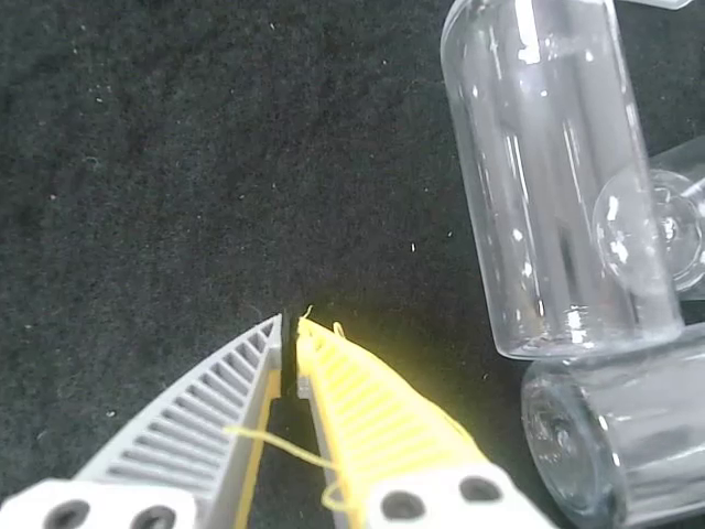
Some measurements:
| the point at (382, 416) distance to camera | 9.5 cm |
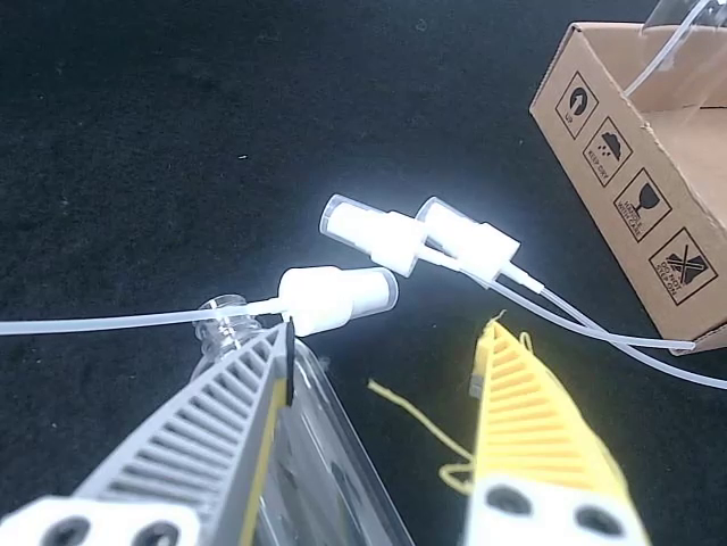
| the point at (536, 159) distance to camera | 27.2 cm |
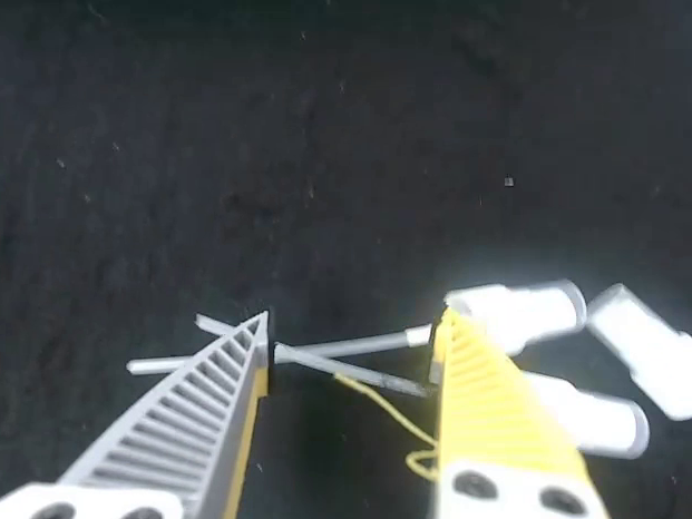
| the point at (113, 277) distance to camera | 15.1 cm |
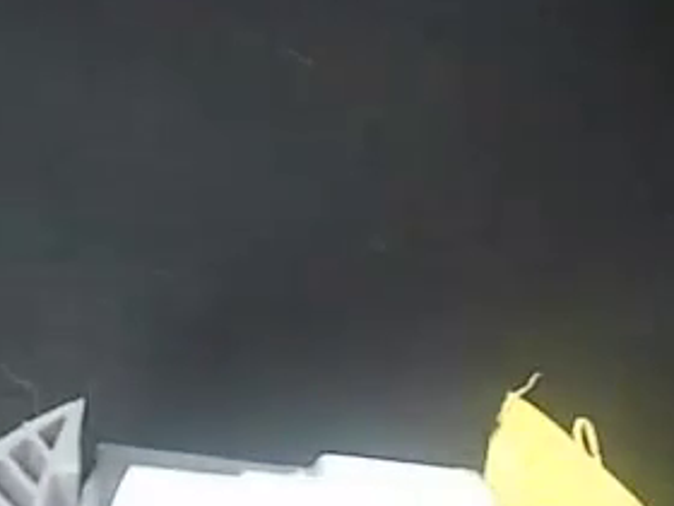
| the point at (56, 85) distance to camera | 14.6 cm |
